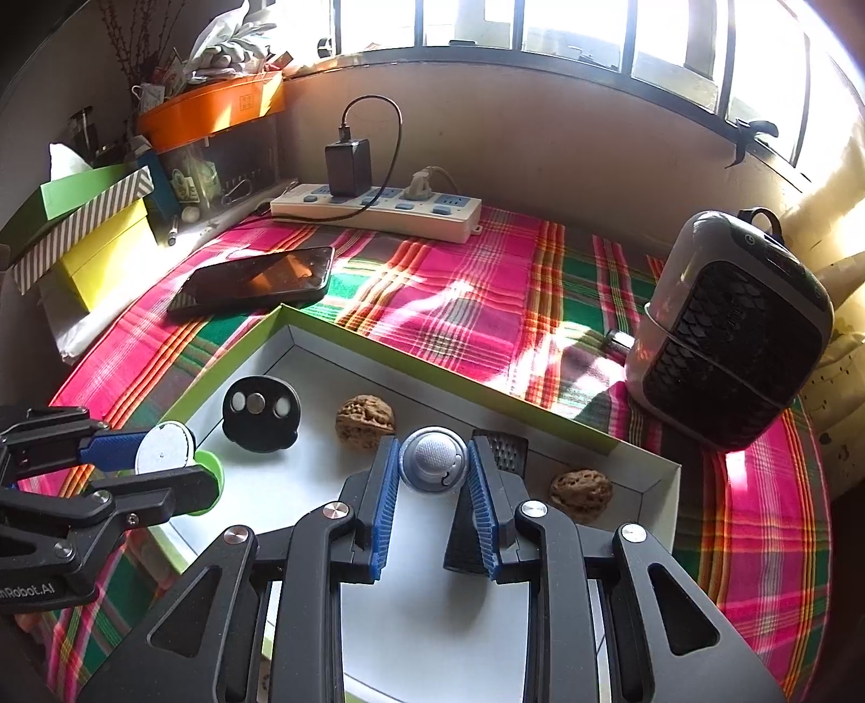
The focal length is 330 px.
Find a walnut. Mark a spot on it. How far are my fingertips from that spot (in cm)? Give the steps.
Where the fingertips would meet: pixel (433, 454), depth ≈ 12.9 cm
Walnut: pixel (365, 418), depth ≈ 15.3 cm
Ahead = object depth - fingertip depth = 15.3 - 12.9 = 2.4 cm
Right of the fingertips ≈ -3.2 cm
Down from the fingertips ≈ -1.0 cm
Distance = sqrt(ahead^2 + right^2 + down^2) = sqrt(2.4^2 + (-3.2)^2 + (-1.0)^2) = 4.1 cm
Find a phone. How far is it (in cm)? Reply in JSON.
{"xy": [244, 284], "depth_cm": 25.0}
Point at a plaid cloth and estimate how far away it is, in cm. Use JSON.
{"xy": [514, 309], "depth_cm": 25.0}
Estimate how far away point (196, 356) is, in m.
0.209
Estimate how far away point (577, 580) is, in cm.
5.3
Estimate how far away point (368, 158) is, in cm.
33.1
